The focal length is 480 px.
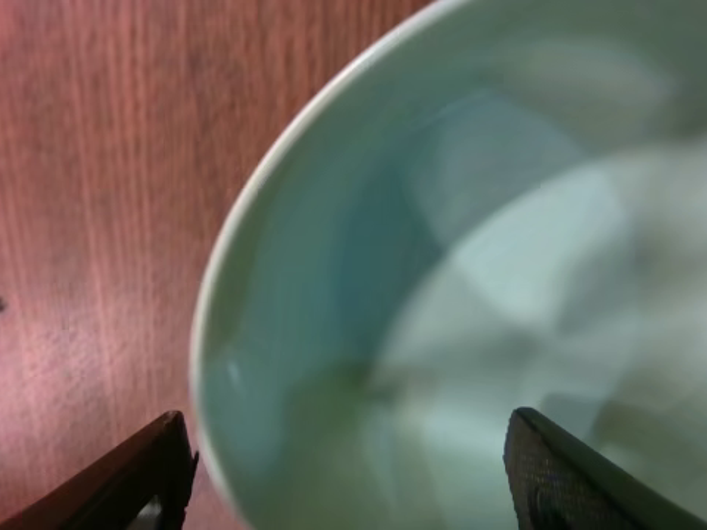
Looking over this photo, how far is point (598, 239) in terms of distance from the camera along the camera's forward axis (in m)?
0.102

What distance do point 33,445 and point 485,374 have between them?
132 millimetres

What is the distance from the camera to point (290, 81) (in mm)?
96

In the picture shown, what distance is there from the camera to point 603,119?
91 millimetres

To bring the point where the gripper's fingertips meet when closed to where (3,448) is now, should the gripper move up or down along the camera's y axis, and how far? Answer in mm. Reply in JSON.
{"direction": "down", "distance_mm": 21}

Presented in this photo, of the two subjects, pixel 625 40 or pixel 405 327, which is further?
pixel 405 327

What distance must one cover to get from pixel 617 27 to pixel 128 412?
145mm

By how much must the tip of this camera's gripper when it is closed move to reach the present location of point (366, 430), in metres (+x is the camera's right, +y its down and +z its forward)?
(0.004, 0.006, 0.020)

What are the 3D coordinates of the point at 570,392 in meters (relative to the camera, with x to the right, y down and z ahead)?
(0.053, 0.031, 0.117)

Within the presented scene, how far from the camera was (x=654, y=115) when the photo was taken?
0.295 feet

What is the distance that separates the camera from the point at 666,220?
0.099m

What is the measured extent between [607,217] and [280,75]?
2.90 inches

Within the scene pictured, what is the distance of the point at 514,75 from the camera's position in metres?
0.086

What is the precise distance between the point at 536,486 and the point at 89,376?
113mm

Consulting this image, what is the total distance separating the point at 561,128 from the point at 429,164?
1.04 inches

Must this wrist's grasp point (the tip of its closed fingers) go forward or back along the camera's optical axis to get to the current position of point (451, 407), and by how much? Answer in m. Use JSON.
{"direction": "forward", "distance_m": 0.025}

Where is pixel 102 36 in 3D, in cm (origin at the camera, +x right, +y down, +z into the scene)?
(-5.0, -4.6, 9.4)

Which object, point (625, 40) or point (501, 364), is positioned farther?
point (501, 364)

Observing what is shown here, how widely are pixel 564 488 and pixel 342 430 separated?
52 millimetres

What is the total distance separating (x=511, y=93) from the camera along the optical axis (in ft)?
0.290

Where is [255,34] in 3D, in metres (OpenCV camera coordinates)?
(-0.019, -0.045, 0.093)

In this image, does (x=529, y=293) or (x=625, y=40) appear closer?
(x=625, y=40)

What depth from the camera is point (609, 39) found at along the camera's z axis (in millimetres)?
82

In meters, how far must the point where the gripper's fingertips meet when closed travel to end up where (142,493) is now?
0.039

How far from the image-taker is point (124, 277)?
0.116m
